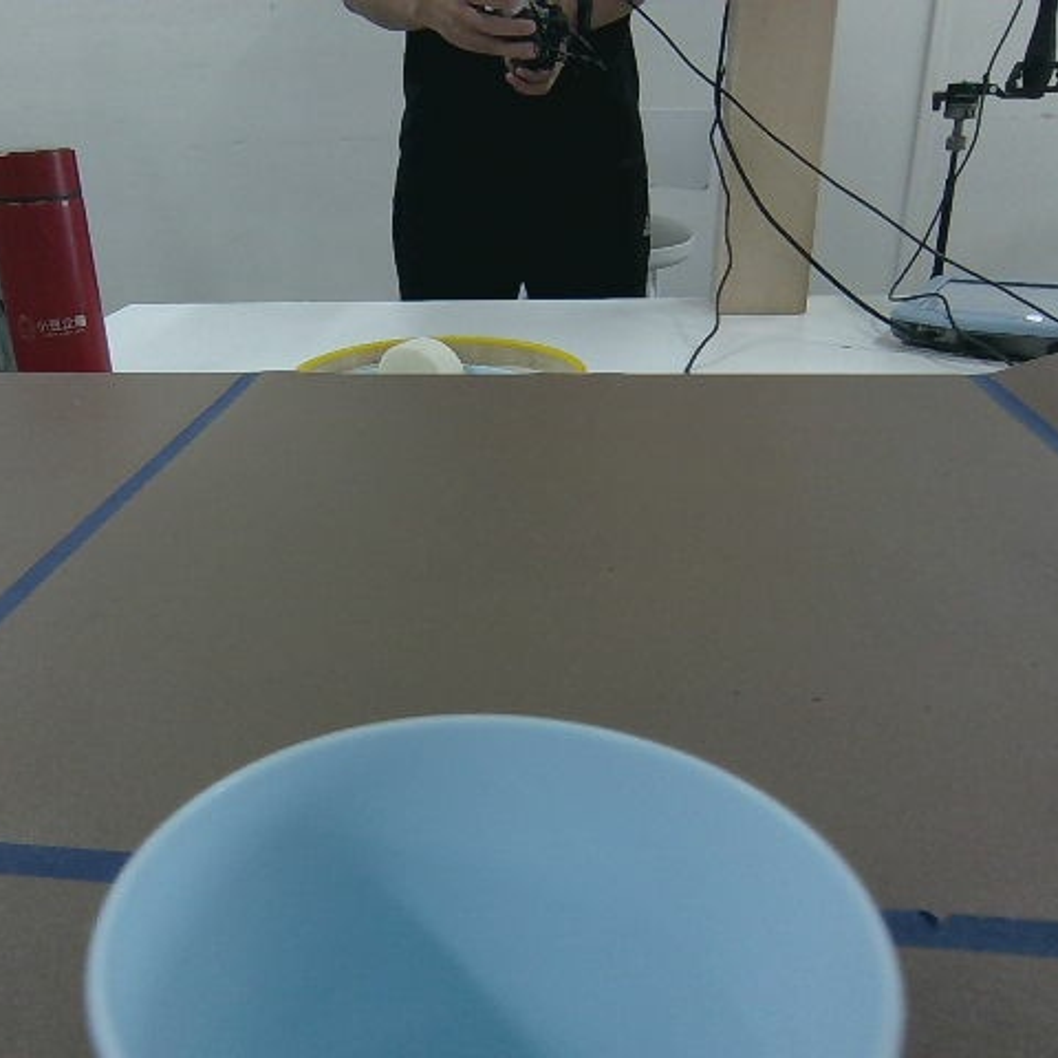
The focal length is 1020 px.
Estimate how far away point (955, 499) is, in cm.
40.3
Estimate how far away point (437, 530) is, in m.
0.399
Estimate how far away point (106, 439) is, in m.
0.517
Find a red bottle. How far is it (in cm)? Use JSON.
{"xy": [40, 263], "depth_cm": 68.0}
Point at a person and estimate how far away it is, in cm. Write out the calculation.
Position in the image: (512, 133)
Endpoints: (399, 150), (644, 148)
Span in the image = sqrt((644 - 399)**2 + (150 - 148)**2) = 245 px
Physical span ~ 36.3 cm
Depth = focal length * physical span / span in the image = 1020 * 36.3 / 245 = 151.1 cm
